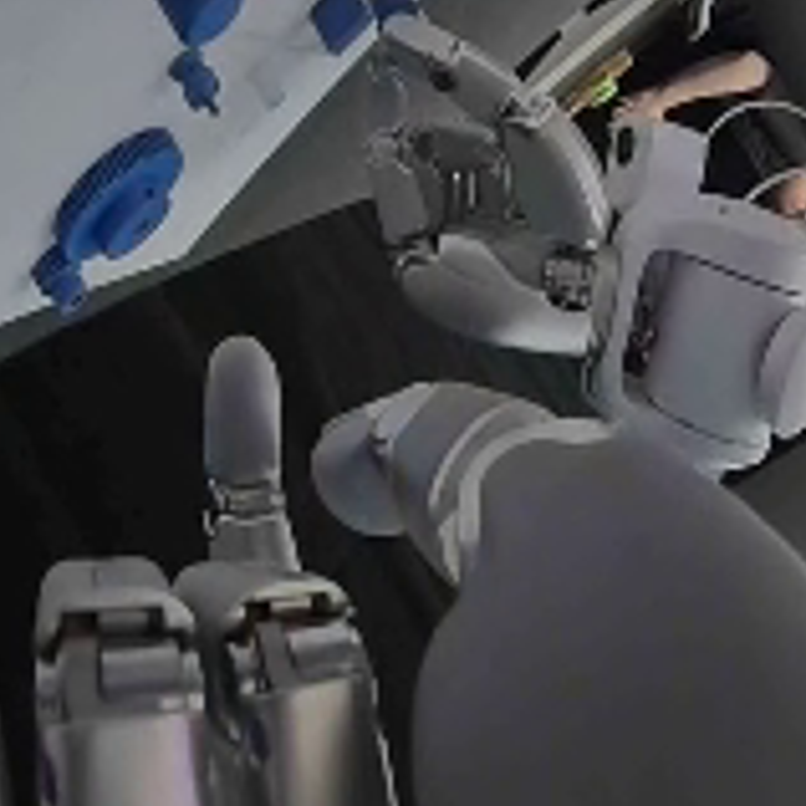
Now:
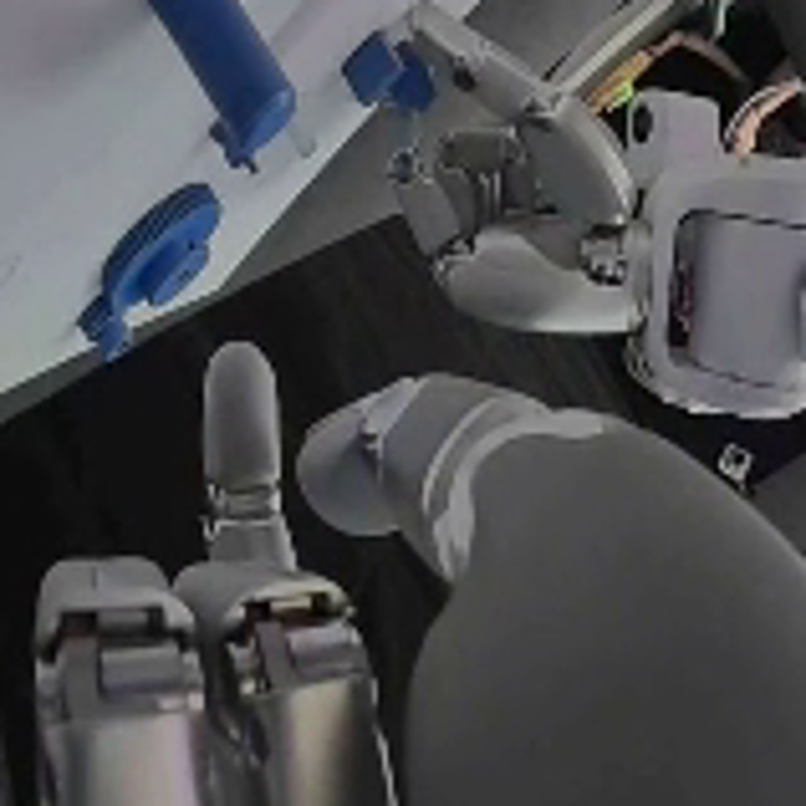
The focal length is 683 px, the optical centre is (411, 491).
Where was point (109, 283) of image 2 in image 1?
[63, 230]
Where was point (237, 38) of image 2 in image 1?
out of view
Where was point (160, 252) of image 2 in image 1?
[116, 198]
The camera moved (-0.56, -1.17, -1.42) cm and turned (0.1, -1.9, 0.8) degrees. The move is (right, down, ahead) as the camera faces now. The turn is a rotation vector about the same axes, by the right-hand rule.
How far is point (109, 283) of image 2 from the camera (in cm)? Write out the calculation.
Match in image 1: (63, 230)
Lens distortion: too large to triangulate
Depth ≈ 26.6 cm
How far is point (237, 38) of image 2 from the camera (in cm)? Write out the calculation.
Match in image 1: out of view, so can't triangulate
Depth ≈ 12.7 cm
